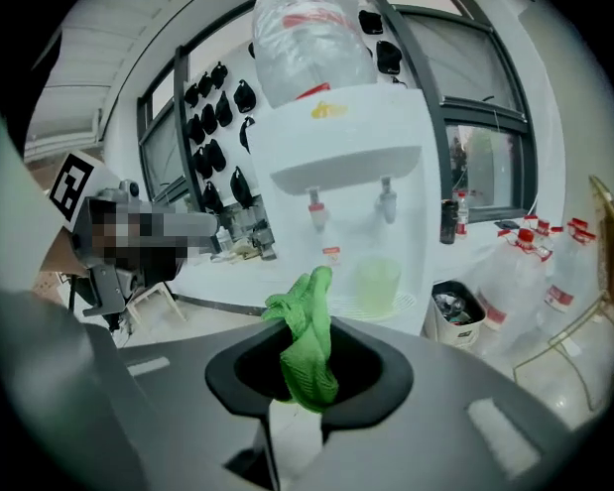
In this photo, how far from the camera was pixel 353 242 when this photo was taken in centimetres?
27.3

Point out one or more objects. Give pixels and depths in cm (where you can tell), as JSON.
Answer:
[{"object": "dispenser", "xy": [353, 193], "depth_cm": 23.9}, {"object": "cloth", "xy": [307, 336], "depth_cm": 8.4}, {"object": "small bin", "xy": [456, 310]}]

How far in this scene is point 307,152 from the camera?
0.656 ft

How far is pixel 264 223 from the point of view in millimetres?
784

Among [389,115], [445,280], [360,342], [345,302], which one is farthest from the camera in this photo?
[445,280]

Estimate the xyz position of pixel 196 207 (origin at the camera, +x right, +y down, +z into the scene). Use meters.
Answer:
(-0.893, -0.305, 1.043)

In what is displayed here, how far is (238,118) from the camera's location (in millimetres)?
785

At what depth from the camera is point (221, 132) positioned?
0.85 meters

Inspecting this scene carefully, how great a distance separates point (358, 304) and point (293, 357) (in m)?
0.24

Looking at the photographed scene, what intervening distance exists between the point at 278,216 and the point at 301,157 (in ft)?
0.35

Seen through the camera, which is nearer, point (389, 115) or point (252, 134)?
point (389, 115)

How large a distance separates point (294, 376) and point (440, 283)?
772 mm

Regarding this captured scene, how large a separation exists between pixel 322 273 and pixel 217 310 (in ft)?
4.31

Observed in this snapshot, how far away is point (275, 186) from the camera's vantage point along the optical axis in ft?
0.79

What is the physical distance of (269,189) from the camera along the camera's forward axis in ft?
0.79

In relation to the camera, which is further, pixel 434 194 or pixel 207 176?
pixel 207 176

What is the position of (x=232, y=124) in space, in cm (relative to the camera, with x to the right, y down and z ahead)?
(-51.8, -83.6, 80.9)

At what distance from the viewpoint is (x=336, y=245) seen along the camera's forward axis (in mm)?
284
